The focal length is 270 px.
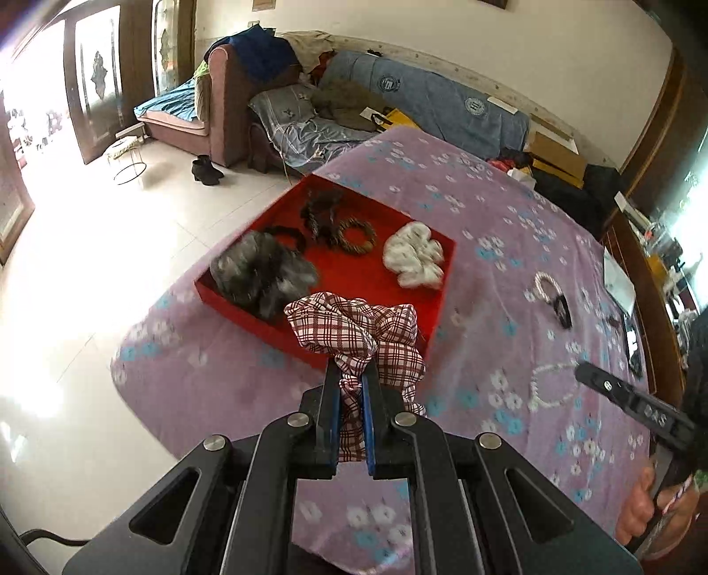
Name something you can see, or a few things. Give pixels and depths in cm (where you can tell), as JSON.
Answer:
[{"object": "bead strand", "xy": [546, 387]}, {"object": "red-and-white plaid scrunchie", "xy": [354, 324]}, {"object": "tiled floor", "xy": [110, 248]}, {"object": "red tray", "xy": [230, 305], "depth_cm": 23.5}]

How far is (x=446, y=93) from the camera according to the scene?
1249 millimetres

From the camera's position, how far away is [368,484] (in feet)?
0.65

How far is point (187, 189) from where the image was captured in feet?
4.90

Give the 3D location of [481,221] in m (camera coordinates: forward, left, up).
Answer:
(0.463, -0.245, 0.140)

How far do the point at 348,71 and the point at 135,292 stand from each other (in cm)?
187.8

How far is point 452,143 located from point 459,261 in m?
1.38

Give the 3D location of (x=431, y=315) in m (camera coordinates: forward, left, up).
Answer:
(0.297, -0.089, -0.022)

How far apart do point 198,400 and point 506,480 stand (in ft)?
0.80

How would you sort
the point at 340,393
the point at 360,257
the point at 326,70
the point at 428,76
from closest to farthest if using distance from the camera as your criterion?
the point at 340,393
the point at 360,257
the point at 428,76
the point at 326,70

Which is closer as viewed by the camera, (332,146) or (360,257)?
(360,257)

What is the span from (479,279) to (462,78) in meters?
1.77

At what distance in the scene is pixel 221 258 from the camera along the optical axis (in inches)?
9.02

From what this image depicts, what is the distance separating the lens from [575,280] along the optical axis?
0.44 meters

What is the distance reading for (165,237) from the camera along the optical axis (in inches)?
49.00

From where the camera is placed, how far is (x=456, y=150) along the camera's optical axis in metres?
0.65

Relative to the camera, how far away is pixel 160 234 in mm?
1250

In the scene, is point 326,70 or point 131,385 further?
point 326,70
